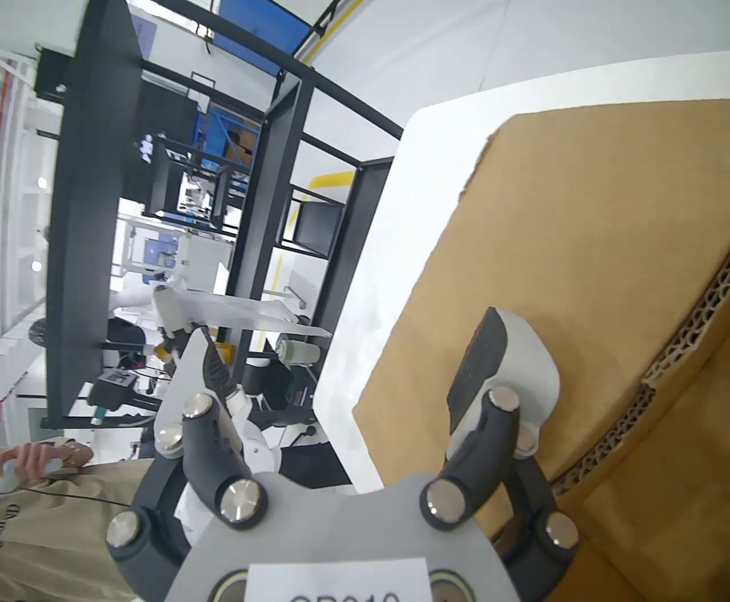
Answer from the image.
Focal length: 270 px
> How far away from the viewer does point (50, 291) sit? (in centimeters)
about 43.3 cm
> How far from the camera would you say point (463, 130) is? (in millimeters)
about 360 mm
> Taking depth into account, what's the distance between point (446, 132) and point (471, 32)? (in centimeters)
about 131.6 cm
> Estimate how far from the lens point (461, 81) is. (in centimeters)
about 113.9 cm
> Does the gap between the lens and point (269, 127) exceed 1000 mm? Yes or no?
no
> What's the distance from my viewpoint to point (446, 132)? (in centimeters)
about 38.4 cm
